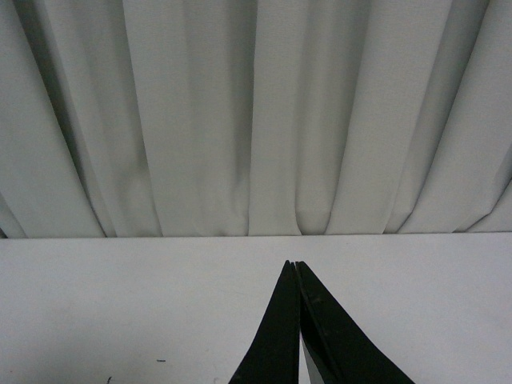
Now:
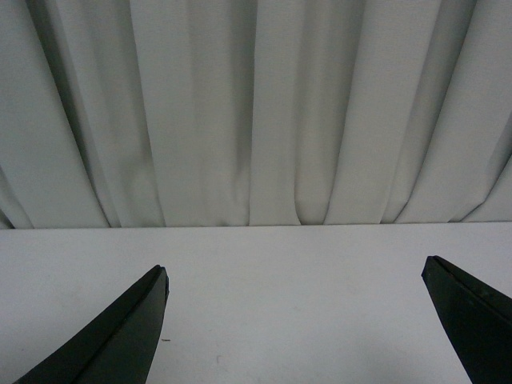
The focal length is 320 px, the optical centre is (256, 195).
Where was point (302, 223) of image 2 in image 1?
[302, 233]
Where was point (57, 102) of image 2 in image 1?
[48, 110]
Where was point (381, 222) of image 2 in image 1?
[384, 232]
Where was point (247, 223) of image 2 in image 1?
[246, 233]
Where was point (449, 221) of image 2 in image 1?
[454, 231]
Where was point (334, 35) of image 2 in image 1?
[338, 42]
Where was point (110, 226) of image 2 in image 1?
[105, 235]
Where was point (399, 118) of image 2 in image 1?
[405, 127]
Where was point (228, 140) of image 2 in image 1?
[226, 149]
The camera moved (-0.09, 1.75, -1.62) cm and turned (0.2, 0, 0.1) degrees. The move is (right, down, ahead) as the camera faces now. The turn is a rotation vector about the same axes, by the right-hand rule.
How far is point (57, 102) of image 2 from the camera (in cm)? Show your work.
Same point in image 1: (48, 110)
Lens distortion: small
With the camera's turn undone = (48, 110) rotated by (-0.2, 0, -0.1) degrees = (48, 112)
Shift in y = 112 − 102 = 10 px
Pixels from centre = 112 − 195 = -83 px
Depth = (focal length × move down − pixels from centre × move ahead) ÷ shift = (320 × 1.75 − (-83) × (-1.62)) ÷ 10 = (560 − 134.46) ÷ 10 = 425.54 ÷ 10 = 42.6 cm
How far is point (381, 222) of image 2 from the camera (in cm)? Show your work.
Same point in image 1: (384, 232)
Lens distortion: small
With the camera's turn undone = (384, 232) rotated by (-0.2, 0, -0.1) degrees = (384, 233)
Shift in y = 233 − 222 = 11 px
Pixels from centre = 233 − 195 = 38 px
Depth = (focal length × move down − pixels from centre × move ahead) ÷ shift = (320 × 1.75 − 38 × (-1.62)) ÷ 11 = (560 − (-61.56)) ÷ 11 = 621.56 ÷ 11 = 56.5 cm
